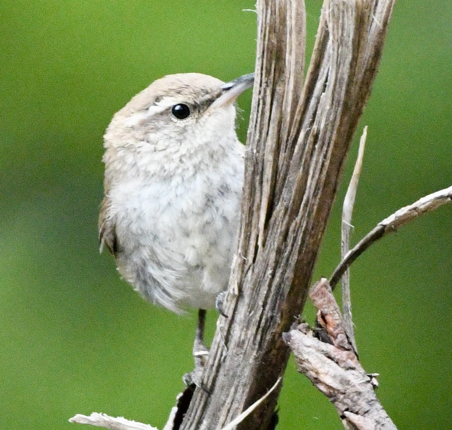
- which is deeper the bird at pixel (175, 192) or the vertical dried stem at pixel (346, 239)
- the bird
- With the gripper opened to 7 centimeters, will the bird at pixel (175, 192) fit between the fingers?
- yes
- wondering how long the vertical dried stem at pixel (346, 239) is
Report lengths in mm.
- approximately 46 millimeters
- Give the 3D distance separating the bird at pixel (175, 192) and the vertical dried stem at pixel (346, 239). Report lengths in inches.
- approximately 2.2 inches
